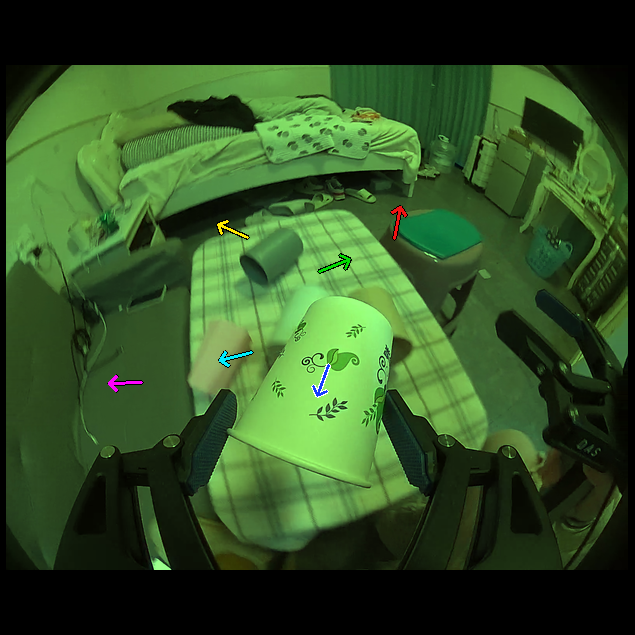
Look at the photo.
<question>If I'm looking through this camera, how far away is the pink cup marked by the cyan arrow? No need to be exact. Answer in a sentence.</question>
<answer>The depth of the pink cup marked by the cyan arrow is 29 centimeters.</answer>
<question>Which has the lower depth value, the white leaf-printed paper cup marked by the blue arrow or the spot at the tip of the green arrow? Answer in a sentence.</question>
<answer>Of the white leaf-printed paper cup marked by the blue arrow and the spot at the tip of the green arrow, nearest the camera position is the white leaf-printed paper cup marked by the blue arrow.</answer>
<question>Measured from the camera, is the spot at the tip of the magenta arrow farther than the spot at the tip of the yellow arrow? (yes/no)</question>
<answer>no</answer>
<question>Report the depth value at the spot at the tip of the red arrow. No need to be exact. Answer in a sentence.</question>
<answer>The distance from the camera to the spot at the tip of the red arrow is 146 centimeters.</answer>
